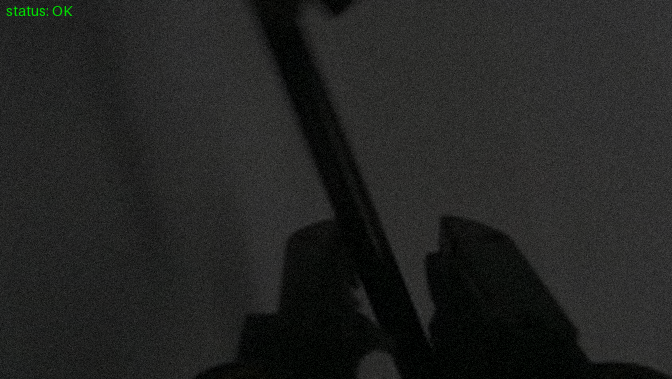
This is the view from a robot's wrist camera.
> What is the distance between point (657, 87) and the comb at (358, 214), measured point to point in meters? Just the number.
0.160
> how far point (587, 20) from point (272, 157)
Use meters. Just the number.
0.111
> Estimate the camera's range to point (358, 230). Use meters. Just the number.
0.090
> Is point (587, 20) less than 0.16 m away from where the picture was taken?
no
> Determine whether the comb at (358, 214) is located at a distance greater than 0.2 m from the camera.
no
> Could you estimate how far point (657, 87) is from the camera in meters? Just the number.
0.214
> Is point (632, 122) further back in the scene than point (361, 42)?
yes
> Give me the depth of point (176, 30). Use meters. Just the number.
0.154
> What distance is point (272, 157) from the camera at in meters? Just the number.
0.154
